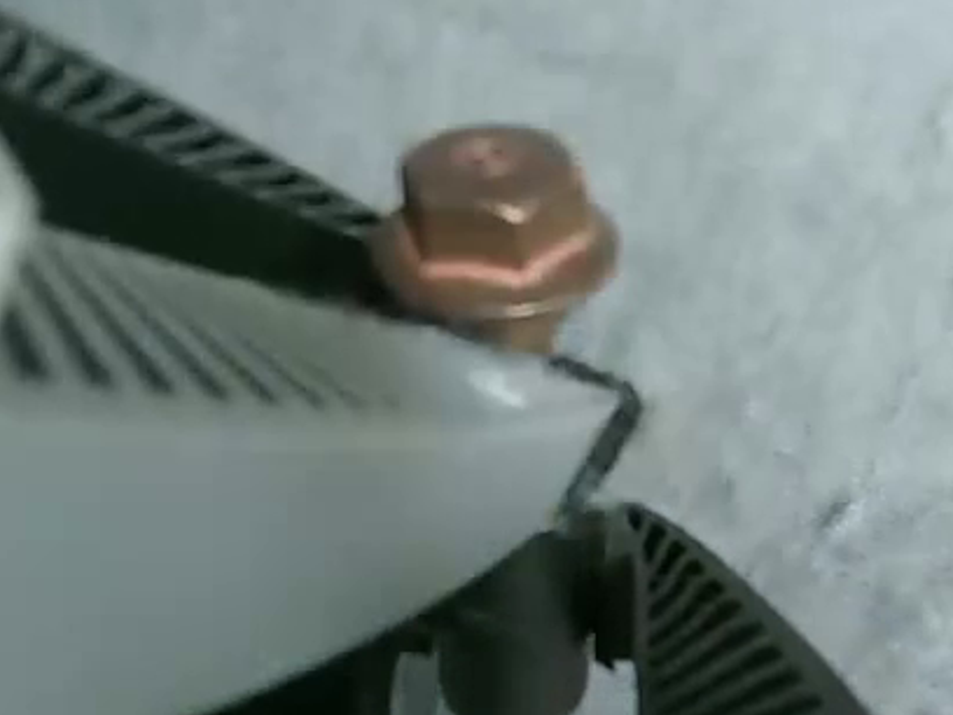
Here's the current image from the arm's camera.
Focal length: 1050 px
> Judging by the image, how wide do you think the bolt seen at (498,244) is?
Close to 20 millimeters.
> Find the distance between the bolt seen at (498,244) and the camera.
91 millimeters, roughly.
